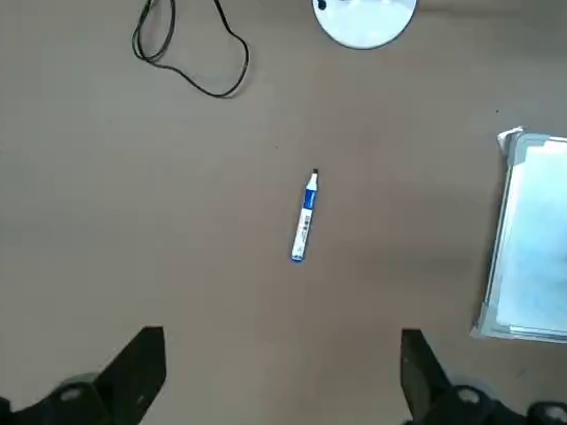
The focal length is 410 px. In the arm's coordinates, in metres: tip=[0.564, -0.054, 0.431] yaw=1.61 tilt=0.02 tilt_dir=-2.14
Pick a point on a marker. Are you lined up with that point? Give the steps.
Marker: pixel (310, 190)
Where the gripper would land: (310, 205)
Offset right in the image ≈ 0.000 m
Offset up in the image ≈ 0.022 m
Image right, in the arm's axes = (cos(yaw), sin(yaw)) = (cos(1.61), sin(1.61)) = (-0.039, 0.999)
Image up, in the arm's axes = (-sin(yaw), cos(yaw)) = (-0.999, -0.039)
Move = offset right · image right + offset up · image up = 0.000 · (-0.039, 0.999) + 0.022 · (-0.999, -0.039) = (-0.022, -0.001) m
Target = tip + move = (0.564, -0.054) + (-0.022, -0.001) = (0.542, -0.055) m
Length of the move = √((-0.022)² + (-0.001)²) = 0.022 m
Lined up (within 0.02 m)? 0.022 ≥ 0.02, so no
